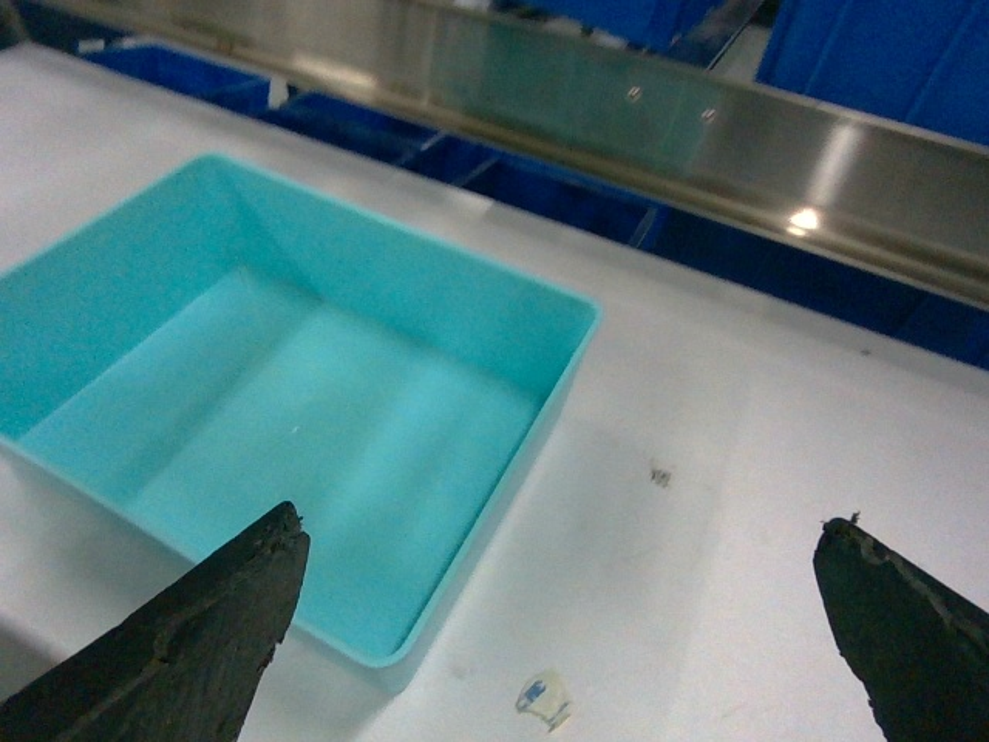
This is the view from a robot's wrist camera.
**How far ahead of your fingertips is the small white scrap, counting only the way the gripper faces? (in centimeters) Reply in plain English.**
Estimated 11.9 cm.

**Relative to the claw's center line in the wrist camera, how far up or down is the small white scrap? (in centimeters) Reply in plain English.**
A correction of 23.5 cm down.

